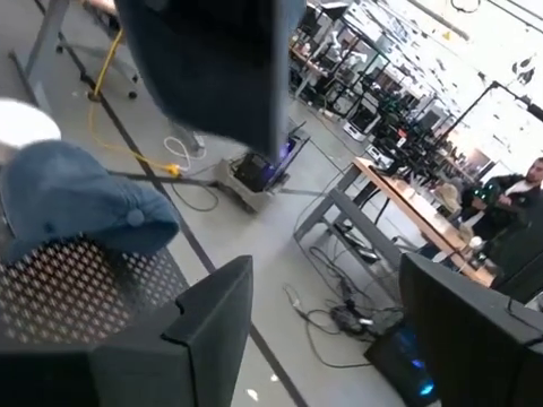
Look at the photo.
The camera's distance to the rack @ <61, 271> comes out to 0.4 m.
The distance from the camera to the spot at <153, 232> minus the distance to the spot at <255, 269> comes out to -1.9 m.
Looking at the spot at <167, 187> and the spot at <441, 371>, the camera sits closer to the spot at <441, 371>.
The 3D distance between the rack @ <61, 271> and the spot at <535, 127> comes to 3.3 m.
